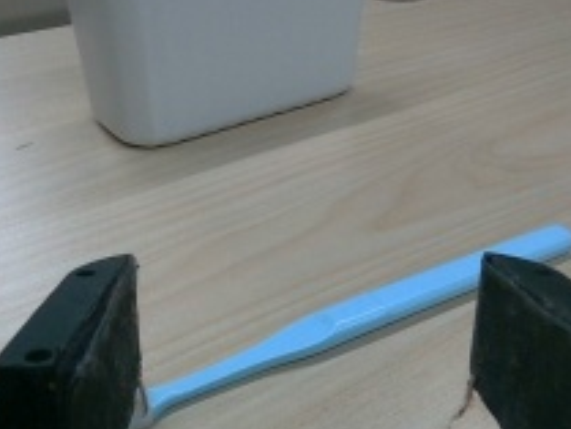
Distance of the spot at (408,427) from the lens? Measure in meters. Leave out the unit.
0.145
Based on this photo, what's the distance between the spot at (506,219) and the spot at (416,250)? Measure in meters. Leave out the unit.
0.044
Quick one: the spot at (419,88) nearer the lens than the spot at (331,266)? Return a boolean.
False
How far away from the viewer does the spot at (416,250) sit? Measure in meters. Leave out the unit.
0.213
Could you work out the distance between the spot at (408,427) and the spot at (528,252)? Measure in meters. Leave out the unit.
0.086
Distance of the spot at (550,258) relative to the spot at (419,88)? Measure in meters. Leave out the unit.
0.170
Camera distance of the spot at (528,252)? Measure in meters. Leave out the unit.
0.202
